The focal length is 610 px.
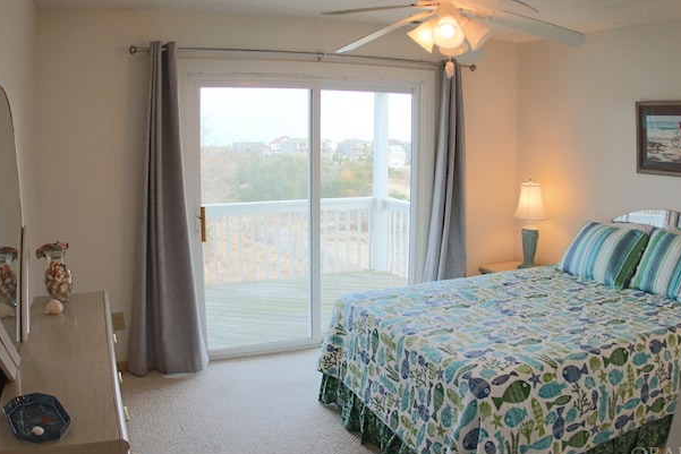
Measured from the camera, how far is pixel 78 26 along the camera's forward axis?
370 centimetres

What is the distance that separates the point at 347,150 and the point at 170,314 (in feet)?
5.74

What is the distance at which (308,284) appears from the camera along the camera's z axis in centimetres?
456

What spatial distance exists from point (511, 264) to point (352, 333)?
2.23m

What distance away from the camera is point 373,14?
4.03 m

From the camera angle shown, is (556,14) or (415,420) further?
(556,14)

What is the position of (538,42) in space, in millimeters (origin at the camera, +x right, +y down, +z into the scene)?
(1540, -1435, 4734)

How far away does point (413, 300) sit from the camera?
3.41 m

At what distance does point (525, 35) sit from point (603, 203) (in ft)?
4.47

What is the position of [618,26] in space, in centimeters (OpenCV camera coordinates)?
(185, -134, 407)

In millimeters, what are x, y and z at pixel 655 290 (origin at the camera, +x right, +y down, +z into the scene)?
(1816, 366, 3535)

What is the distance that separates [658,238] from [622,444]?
144 cm

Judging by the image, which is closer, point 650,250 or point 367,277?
point 650,250

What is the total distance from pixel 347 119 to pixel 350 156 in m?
0.28

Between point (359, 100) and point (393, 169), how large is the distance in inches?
24.5

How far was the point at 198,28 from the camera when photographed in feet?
12.9

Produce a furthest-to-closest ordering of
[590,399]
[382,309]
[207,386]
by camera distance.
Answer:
[207,386] → [382,309] → [590,399]

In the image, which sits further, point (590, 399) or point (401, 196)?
point (401, 196)

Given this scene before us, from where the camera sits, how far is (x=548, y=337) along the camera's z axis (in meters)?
2.83

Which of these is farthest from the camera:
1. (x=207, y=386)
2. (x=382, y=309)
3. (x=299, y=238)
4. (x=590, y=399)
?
(x=299, y=238)

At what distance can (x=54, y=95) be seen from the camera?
3698 mm

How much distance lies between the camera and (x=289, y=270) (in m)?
4.56

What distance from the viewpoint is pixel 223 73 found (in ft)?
13.2
